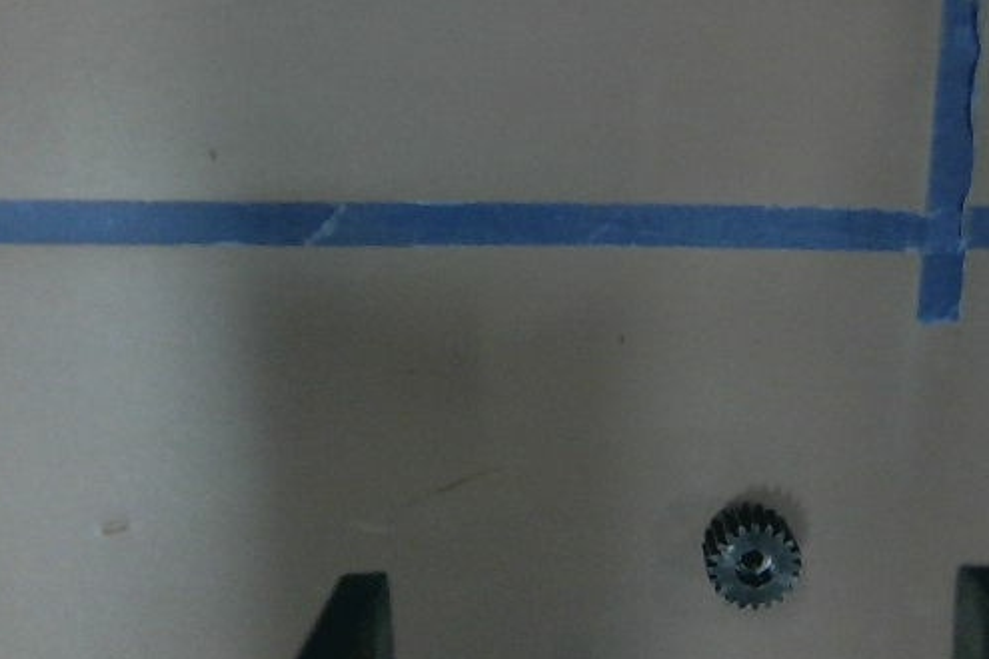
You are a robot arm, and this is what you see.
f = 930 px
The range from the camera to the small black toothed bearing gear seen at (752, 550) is 21.5 cm.
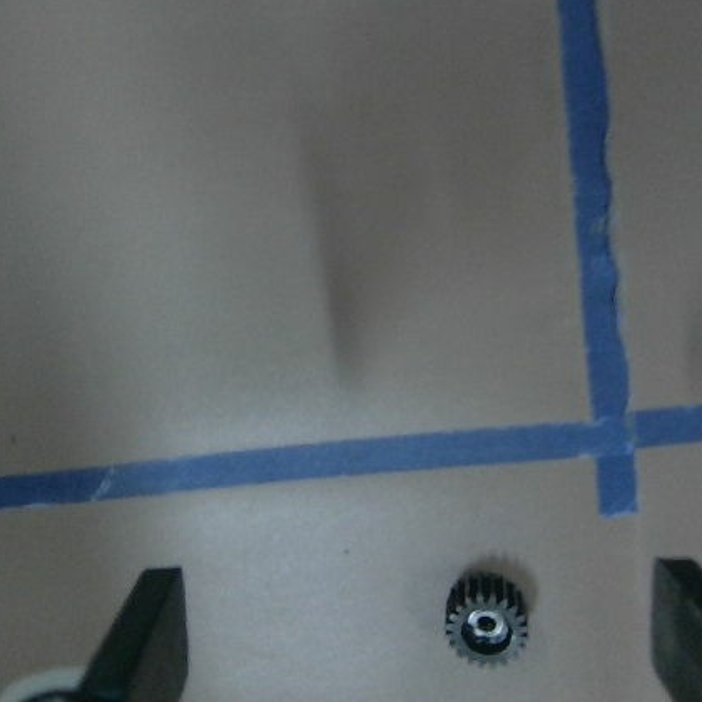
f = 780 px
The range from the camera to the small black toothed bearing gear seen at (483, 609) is 20.7 cm.
